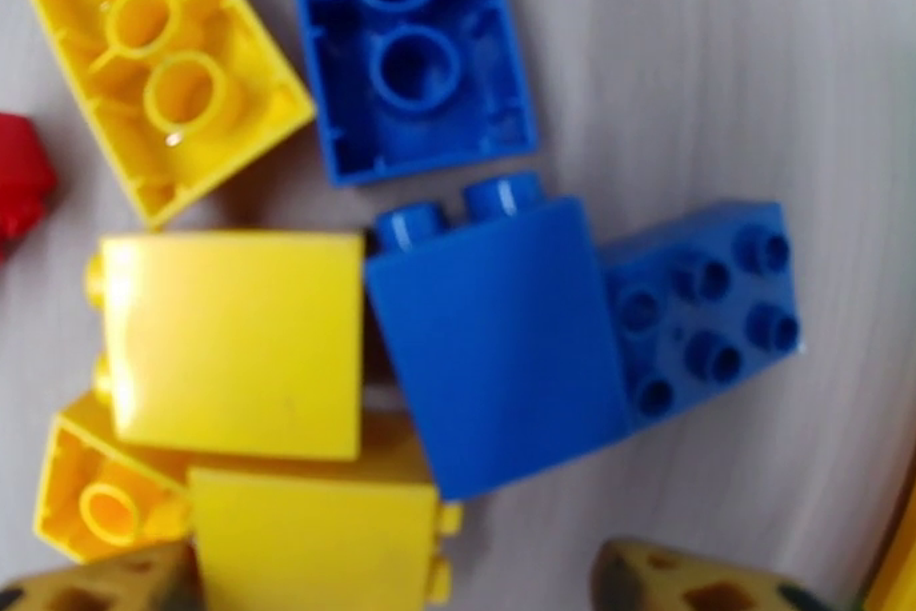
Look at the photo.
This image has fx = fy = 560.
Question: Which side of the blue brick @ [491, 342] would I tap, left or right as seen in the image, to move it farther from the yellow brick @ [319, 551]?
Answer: left

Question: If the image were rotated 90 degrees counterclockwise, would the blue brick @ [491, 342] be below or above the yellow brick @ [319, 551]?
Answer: above

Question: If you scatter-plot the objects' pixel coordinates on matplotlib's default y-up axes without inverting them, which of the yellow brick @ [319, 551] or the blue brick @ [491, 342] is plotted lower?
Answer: the blue brick

